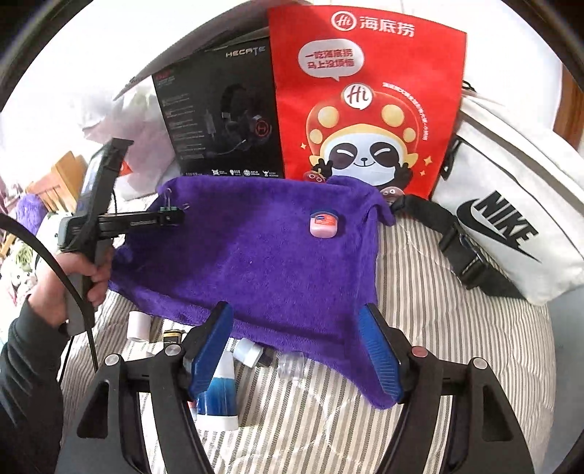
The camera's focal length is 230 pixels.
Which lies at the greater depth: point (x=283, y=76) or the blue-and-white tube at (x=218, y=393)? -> Point (x=283, y=76)
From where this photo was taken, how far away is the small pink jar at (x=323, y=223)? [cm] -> 26.5 cm
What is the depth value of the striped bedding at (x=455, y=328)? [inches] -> 7.5 in
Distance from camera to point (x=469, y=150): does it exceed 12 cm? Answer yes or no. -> Yes
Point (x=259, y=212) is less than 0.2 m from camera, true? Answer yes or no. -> No
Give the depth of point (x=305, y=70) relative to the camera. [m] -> 0.202 m
